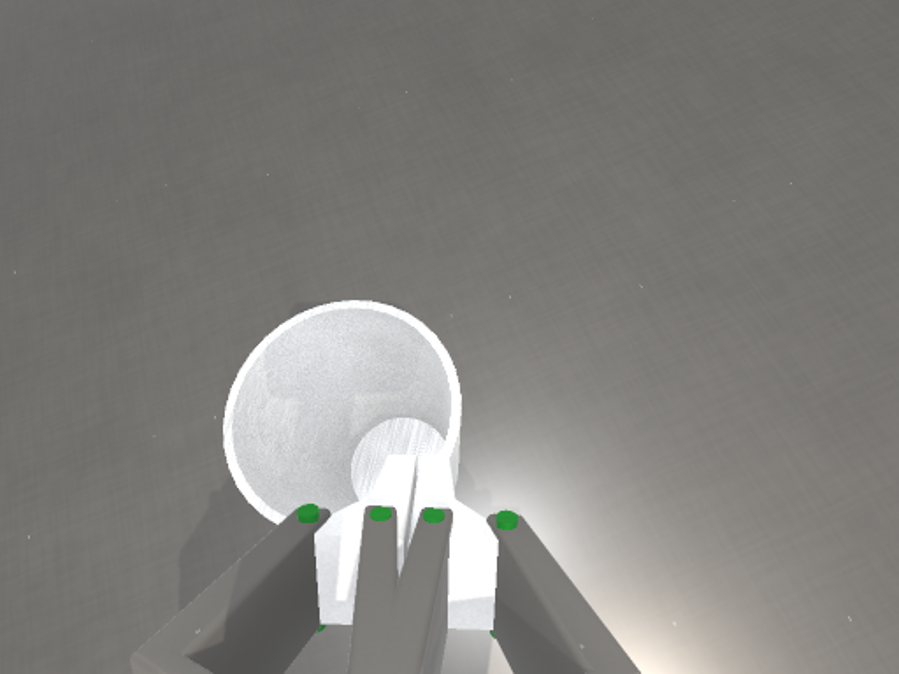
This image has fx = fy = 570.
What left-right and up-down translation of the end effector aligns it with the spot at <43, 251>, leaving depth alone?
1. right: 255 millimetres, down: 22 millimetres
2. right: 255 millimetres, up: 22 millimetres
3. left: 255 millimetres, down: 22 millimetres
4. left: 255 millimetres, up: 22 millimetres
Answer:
4.
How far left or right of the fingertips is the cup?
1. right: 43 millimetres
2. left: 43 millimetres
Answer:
2.
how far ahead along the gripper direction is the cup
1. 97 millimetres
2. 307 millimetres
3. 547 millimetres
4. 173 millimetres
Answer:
1.
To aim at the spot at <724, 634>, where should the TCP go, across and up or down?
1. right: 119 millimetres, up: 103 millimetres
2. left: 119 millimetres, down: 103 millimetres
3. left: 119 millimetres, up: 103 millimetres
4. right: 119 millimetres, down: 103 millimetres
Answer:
4.
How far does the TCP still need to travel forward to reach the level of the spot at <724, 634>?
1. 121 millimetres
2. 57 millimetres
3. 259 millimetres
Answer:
2.
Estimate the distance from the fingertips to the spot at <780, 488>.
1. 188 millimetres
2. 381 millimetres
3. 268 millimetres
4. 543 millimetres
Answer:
1.
